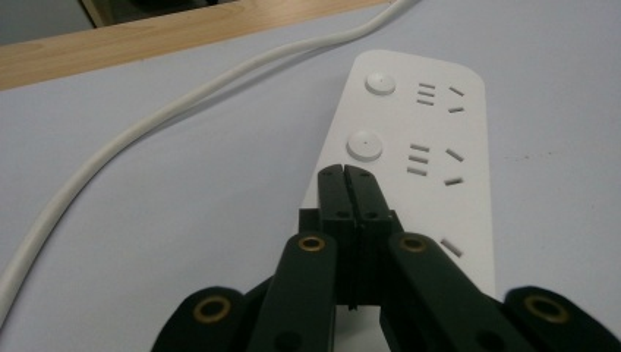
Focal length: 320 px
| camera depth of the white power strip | 0.14 metres. |
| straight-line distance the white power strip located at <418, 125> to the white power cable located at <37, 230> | 0.17 metres. |
